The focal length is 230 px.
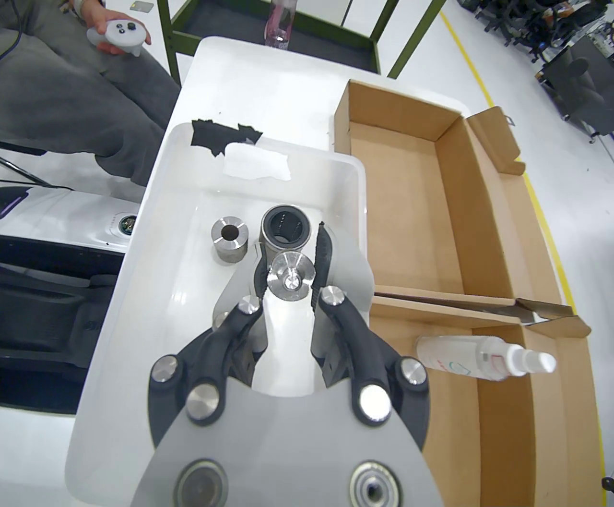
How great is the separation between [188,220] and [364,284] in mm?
256

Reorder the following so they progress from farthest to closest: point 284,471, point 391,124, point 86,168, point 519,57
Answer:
1. point 519,57
2. point 86,168
3. point 391,124
4. point 284,471

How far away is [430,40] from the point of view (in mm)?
2016

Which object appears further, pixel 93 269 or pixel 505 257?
pixel 93 269

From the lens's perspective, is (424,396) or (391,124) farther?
(391,124)

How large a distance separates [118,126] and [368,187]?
538 millimetres

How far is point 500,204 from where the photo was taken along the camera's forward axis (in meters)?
0.349

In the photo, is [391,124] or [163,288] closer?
[163,288]

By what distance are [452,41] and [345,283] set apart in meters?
3.361

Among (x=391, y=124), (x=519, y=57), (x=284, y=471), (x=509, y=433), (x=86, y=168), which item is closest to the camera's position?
(x=284, y=471)

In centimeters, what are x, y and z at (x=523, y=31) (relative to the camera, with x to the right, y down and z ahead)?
(305.7, -289.4, 262.2)

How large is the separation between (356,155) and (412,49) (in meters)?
0.446

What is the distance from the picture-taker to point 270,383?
246 millimetres

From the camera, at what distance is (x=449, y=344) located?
23.6 cm

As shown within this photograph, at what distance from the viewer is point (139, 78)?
499 millimetres

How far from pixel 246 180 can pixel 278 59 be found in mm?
317

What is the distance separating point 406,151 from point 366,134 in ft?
0.261

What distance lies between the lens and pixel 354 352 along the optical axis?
0.070 meters

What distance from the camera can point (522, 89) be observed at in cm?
221.7

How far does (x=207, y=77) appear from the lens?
38.1 centimetres

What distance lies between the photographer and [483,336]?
21.1cm

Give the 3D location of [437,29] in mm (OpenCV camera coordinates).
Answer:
(1455, -2255, 2181)

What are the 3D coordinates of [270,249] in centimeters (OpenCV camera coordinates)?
(-3.0, 0.5, 23.4)
